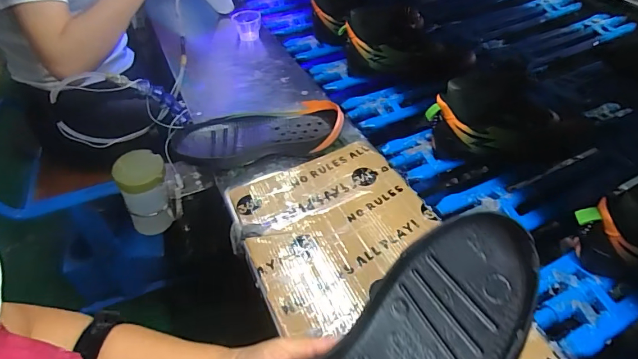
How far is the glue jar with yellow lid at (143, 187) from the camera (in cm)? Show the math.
Endpoints: (134, 150), (150, 236)
Real size ≈ 14.2 cm
Apparent size = sqrt((150 - 134)^2 + (236 - 150)^2) = 87 px
Focal length ≈ 410 px
Depth = focal length * real size / apparent size = 410 * 14.2 / 87 = 66.9 cm
